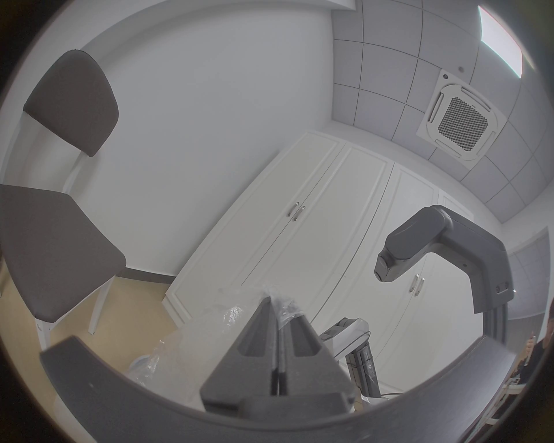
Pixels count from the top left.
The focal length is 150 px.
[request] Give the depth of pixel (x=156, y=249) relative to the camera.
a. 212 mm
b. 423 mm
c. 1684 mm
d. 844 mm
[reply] d. 844 mm
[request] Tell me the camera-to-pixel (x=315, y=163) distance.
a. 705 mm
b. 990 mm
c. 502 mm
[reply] b. 990 mm
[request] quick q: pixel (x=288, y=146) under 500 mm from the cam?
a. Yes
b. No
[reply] b. No
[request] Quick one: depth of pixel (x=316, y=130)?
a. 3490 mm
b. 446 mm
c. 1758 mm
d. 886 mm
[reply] c. 1758 mm
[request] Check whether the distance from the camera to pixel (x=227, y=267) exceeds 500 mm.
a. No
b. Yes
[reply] b. Yes
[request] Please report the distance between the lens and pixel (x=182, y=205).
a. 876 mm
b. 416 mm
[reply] a. 876 mm
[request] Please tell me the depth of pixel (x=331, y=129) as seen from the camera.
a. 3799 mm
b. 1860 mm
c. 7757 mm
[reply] b. 1860 mm
